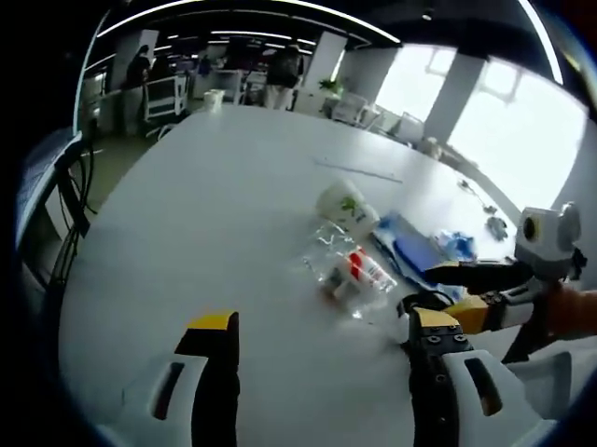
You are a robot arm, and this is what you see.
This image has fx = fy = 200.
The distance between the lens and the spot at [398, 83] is 304.7 centimeters.
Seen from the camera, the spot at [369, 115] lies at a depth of 285.9 centimeters.
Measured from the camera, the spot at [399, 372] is 16.9 centimeters away.
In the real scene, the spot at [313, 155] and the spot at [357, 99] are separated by 307.5 centimeters, point to point.
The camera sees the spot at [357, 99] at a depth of 275.3 centimeters.
